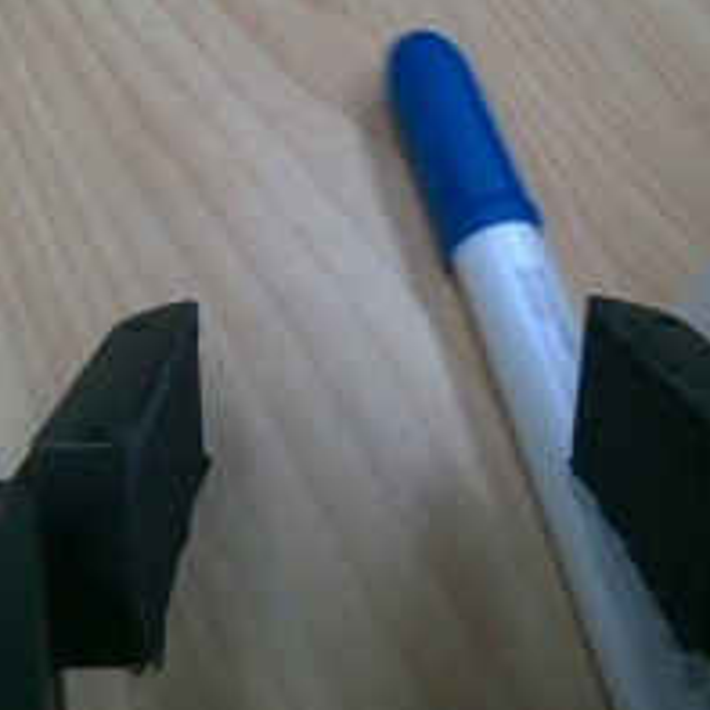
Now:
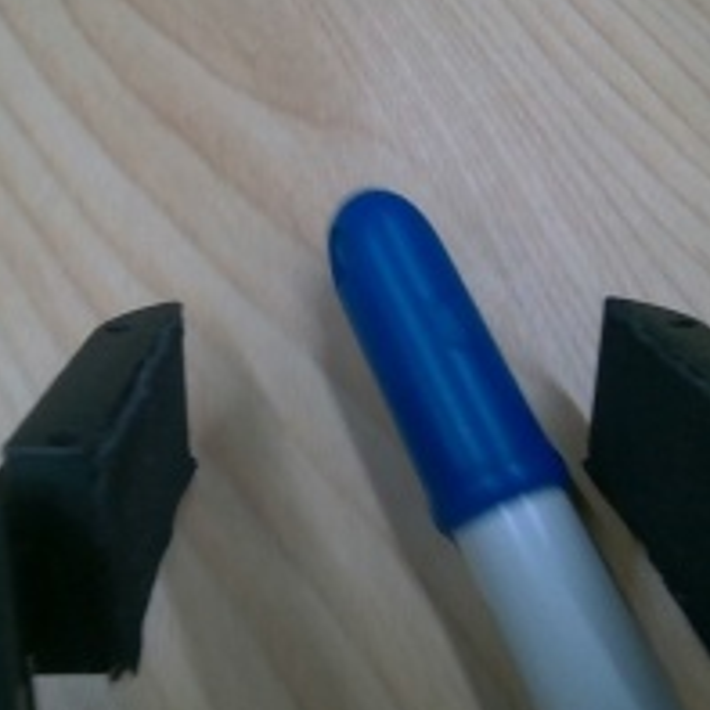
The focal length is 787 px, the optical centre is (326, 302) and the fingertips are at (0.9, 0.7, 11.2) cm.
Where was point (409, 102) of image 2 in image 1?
[379, 2]
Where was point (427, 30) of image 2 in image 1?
out of view
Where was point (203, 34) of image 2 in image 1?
out of view
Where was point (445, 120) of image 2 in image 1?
[404, 21]
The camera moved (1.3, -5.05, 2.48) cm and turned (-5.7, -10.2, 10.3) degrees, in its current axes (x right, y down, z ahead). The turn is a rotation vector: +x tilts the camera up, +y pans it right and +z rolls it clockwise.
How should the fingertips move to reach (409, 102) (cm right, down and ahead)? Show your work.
In image 1: (379, 2)
Lens distortion: small
Without the rotation = (379, 2) rotated by (5.7, 10.2, -10.3) degrees = (462, -118)
Parallax in y = -118 - 102 = -220 px
Pixels from centre = -118 - 302 = -420 px
Depth = (focal length × move down - pixels from centre × move ahead) / parallax = (787 × (-5.05) - (-420) × 2.48) / (-220) = (-3974.35 - (-1041.6)) / (-220) = -2932.75 / (-220) = 13.3 cm
Right of the camera = (x - centre x) × depth / focal length = (409 - 326) × 13.3 / 787 = 1.4 cm
Down from the camera = (y - centre y) × depth / focal length = (102 - 302) × 13.3 / 787 = -3.4 cm
From the fingertips = (right, down, depth) - fingertips = (1.4, -3.4, 13.3) - (0.9, 0.7, 11.2) = (0.5, -4.1, 2.1) cm
Between the fingers? no
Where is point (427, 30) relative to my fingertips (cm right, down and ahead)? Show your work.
In image 1: out of view, so can't triangulate
Estimated depth ≈ 14.0 cm
Right of the camera = (x - centre x) × depth / focal length = (427 - 326) × 14.0 / 787 = 1.8 cm
Down from the camera = (y - centre y) × depth / focal length = (30 - 302) × 14.0 / 787 = -4.8 cm
From the fingertips = (right, down, depth) - fingertips = (1.8, -4.8, 14.0) - (0.9, 0.7, 11.2) = (0.9, -5.5, 2.8) cm
Between the fingers? no
